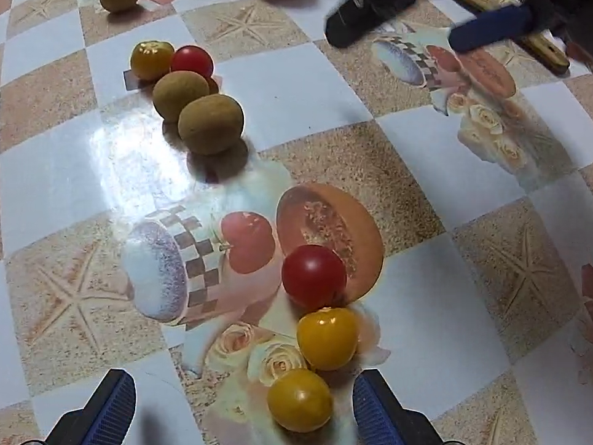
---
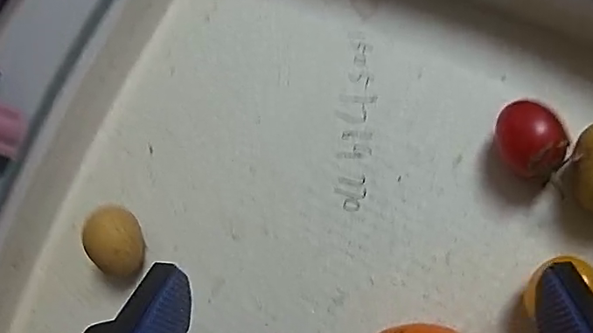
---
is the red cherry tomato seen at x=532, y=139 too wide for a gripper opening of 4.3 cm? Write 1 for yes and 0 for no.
0
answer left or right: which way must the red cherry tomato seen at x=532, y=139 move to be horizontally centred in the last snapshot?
left
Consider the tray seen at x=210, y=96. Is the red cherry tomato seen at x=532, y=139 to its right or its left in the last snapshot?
right
